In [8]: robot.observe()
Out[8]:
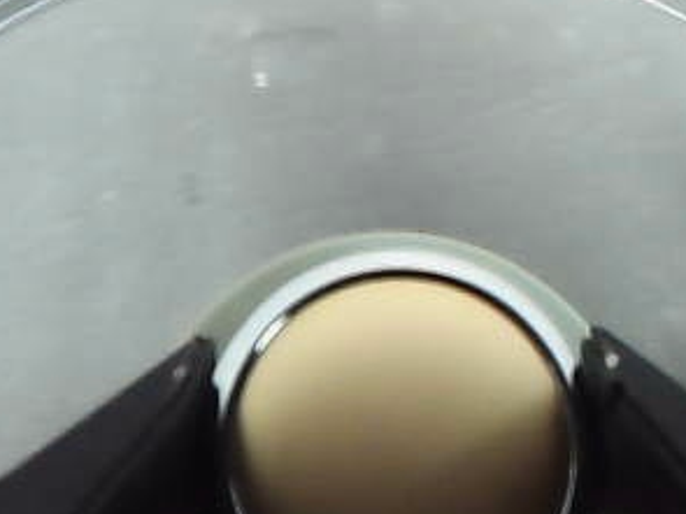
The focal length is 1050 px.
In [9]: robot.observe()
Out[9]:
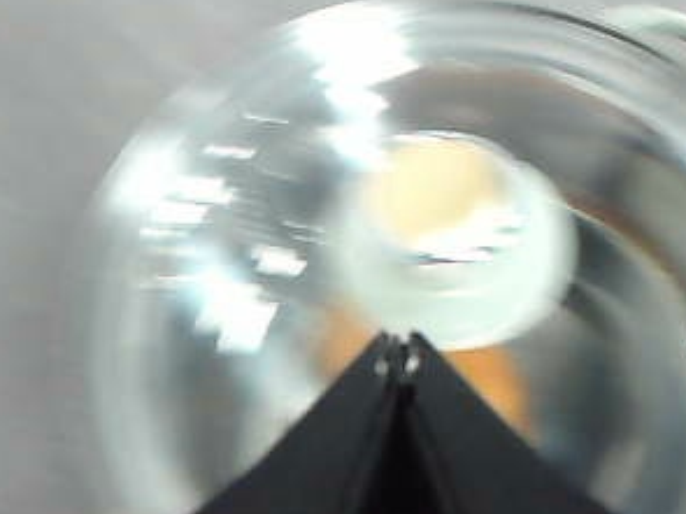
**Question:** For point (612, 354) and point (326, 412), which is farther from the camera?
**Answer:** point (612, 354)

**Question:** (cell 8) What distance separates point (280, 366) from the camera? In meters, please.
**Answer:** 0.114

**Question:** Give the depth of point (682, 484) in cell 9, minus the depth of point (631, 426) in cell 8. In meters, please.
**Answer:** 0.297

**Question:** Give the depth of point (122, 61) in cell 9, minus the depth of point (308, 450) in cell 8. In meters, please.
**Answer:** 0.484

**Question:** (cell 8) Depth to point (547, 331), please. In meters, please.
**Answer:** 0.115

